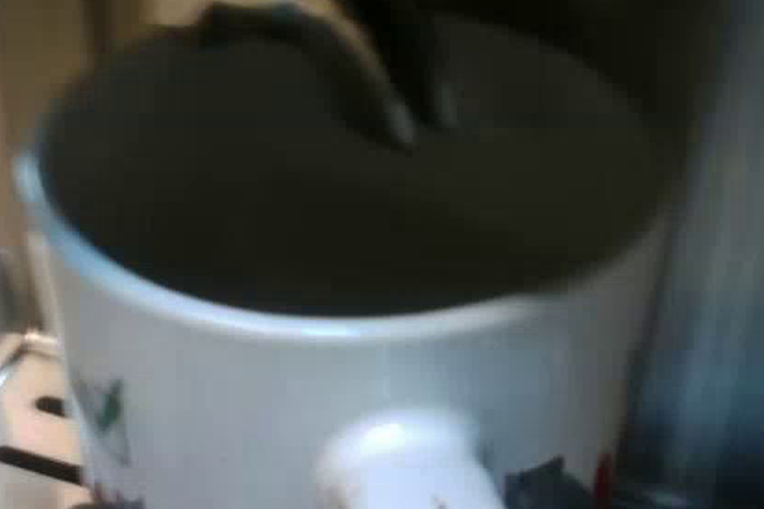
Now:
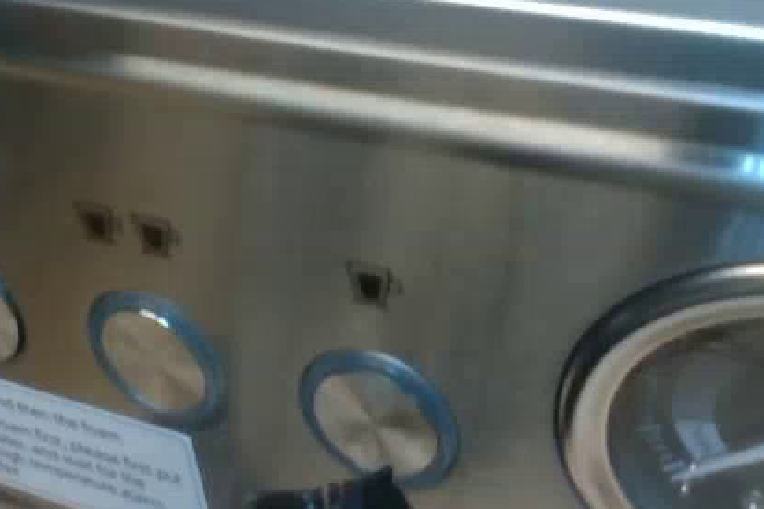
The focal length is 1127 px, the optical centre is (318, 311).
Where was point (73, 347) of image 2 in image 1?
out of view
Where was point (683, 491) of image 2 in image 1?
out of view
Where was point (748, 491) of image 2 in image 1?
out of view
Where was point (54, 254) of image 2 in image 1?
out of view
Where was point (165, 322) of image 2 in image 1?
out of view
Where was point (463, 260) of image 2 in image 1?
out of view
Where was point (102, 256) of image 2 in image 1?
out of view
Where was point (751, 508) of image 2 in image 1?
out of view
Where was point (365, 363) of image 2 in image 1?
out of view
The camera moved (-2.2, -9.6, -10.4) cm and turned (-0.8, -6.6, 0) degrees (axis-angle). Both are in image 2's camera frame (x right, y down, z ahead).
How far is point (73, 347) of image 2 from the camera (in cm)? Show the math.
Same point in image 1: out of view, so can't triangulate
Estimated depth ≈ 14.8 cm
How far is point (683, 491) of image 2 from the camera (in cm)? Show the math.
Same point in image 1: out of view, so can't triangulate
Estimated depth ≈ 11.9 cm
